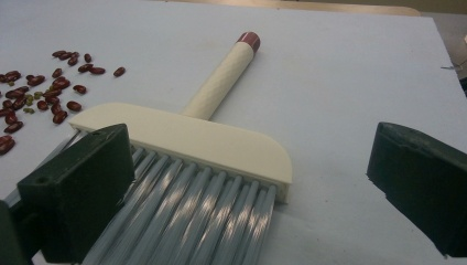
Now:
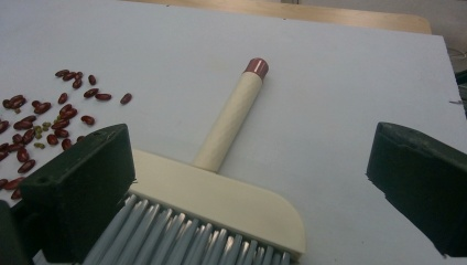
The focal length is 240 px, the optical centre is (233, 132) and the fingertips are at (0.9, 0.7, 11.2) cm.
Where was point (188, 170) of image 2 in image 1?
[176, 117]
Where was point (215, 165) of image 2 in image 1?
[203, 117]
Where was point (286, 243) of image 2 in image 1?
[272, 175]
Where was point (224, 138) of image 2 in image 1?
[213, 94]
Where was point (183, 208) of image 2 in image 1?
[167, 148]
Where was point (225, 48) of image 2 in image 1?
[219, 31]
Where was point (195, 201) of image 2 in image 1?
[179, 142]
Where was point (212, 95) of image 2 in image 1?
[204, 67]
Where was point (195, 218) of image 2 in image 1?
[178, 158]
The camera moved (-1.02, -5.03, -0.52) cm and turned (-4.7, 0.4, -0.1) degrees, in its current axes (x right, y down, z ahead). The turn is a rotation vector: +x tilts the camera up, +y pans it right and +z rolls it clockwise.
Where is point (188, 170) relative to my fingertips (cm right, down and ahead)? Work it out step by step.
In image 1: (176, 117)
Lens distortion: small
With the camera's turn undone = (176, 117) rotated by (4.7, -0.4, 0.1) degrees = (174, 97)
Shift in y = 97 - 170 = -73 px
Pixels from centre = 97 - 132 = -35 px
Depth = (focal length * move down - pixels from centre * move ahead) / shift = (240 * (-5.03) - (-35) * (-0.52)) / (-73) = (-1207.2 - 18.2) / (-73) = -1225.4 / (-73) = 16.8 cm
Right of the camera = (x - centre x) * depth / focal length = (188 - 233) * 16.8 / 240 = -3.1 cm
Down from the camera = (y - centre y) * depth / focal length = (170 - 132) * 16.8 / 240 = 2.7 cm
Offset = (right, down, depth) - fingertips = (-3.1, 2.7, 16.8) - (0.9, 0.7, 11.2) = (-4.0, 2.0, 5.6) cm
Would closing now pinch that exact spot? no
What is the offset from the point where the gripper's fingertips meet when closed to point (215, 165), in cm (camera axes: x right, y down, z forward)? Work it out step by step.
In image 1: (203, 117)
Lens distortion: small
With the camera's turn undone = (203, 117) rotated by (4.7, -0.4, 0.1) degrees = (201, 97)
Shift in y = 97 - 165 = -68 px
Pixels from centre = 97 - 132 = -35 px
Depth = (focal length * move down - pixels from centre * move ahead) / shift = (240 * (-5.03) - (-35) * (-0.52)) / (-68) = (-1207.2 - 18.2) / (-68) = -1225.4 / (-68) = 18.0 cm
Right of the camera = (x - centre x) * depth / focal length = (215 - 233) * 18.0 / 240 = -1.4 cm
Down from the camera = (y - centre y) * depth / focal length = (165 - 132) * 18.0 / 240 = 2.5 cm
Offset = (right, down, depth) - fingertips = (-1.4, 2.5, 18.0) - (0.9, 0.7, 11.2) = (-2.3, 1.8, 6.8) cm
Would closing now pinch that exact spot? no
